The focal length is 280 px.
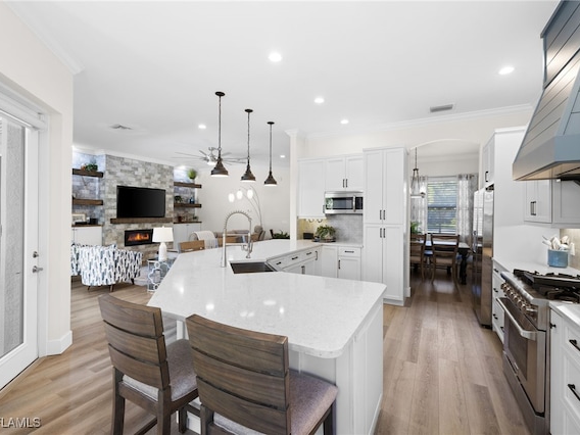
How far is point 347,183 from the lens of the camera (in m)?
4.88

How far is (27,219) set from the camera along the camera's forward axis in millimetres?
2711

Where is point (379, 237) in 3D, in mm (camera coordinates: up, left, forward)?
(-318, -1432, 4502)

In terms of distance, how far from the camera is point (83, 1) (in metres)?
2.13

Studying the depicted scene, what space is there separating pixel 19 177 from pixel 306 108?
10.9 feet

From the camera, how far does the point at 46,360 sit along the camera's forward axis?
2.75 m

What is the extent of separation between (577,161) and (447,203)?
657cm

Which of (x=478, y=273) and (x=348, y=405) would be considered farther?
(x=478, y=273)

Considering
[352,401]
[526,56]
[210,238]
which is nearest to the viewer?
[352,401]

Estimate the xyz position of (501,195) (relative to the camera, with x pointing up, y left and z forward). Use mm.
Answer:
(239, -2318, 3048)

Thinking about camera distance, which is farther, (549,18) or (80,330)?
(80,330)

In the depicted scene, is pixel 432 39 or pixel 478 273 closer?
pixel 432 39

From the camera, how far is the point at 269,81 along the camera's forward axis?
3.34 m

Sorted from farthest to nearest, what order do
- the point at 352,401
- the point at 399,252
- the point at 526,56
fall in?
the point at 399,252 → the point at 526,56 → the point at 352,401

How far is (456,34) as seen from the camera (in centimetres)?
240

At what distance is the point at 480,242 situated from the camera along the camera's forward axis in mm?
3706

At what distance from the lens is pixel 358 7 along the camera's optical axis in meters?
2.13

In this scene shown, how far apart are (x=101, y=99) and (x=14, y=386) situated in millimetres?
3429

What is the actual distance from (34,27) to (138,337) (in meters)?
2.74

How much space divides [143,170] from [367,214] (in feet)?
21.8

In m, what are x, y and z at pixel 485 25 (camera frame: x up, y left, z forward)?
(1.57, -1.60, 2.28)

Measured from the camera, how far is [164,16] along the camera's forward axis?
2.28 m

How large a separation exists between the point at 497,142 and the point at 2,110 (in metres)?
4.61
